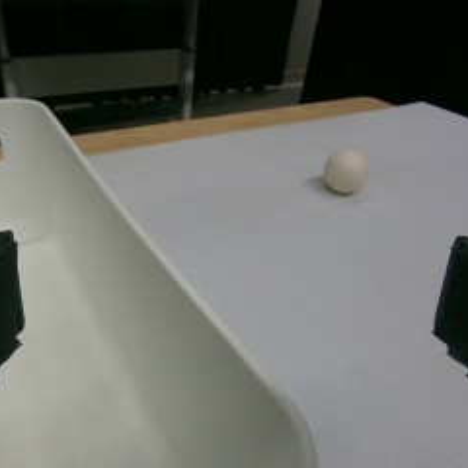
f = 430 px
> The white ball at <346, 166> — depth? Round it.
15 in
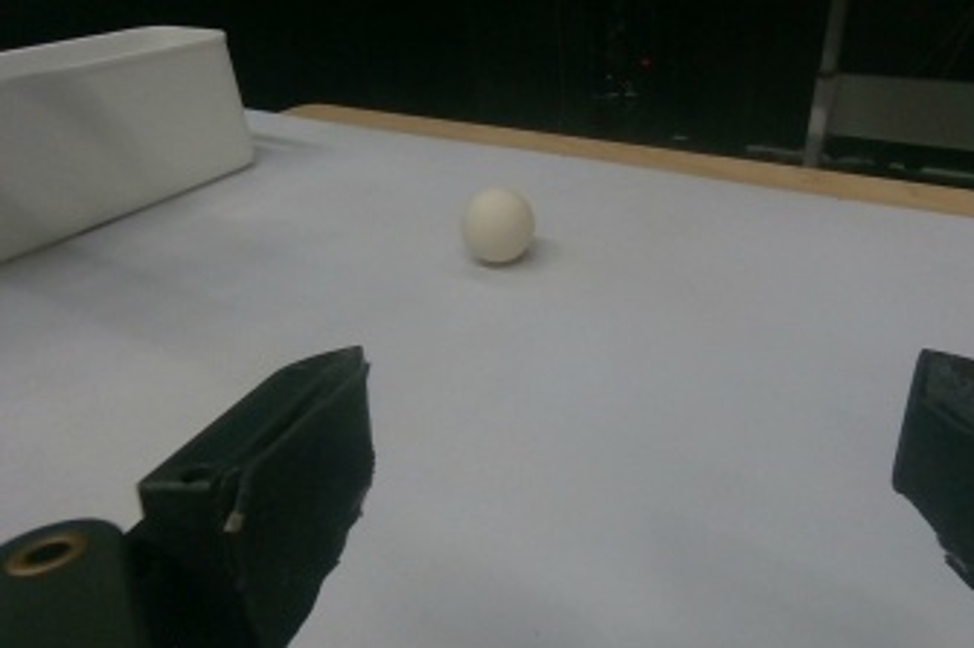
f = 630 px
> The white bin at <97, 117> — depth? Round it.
15 in
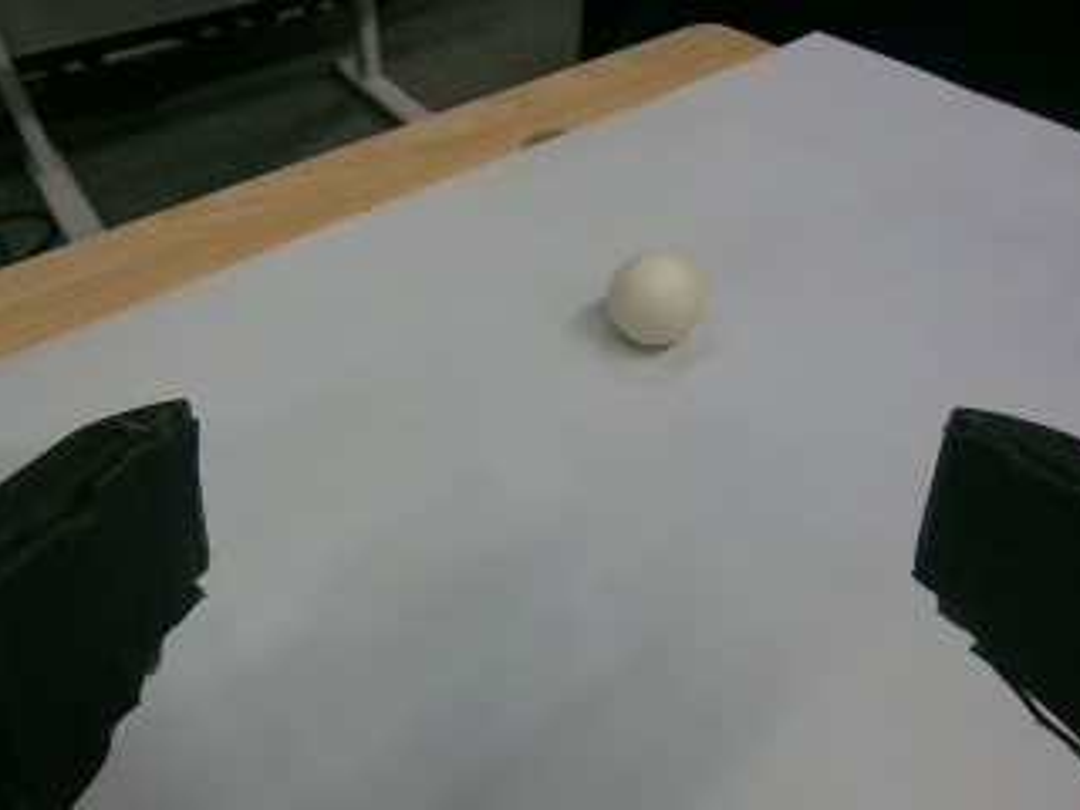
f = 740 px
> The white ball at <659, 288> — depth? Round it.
12 in
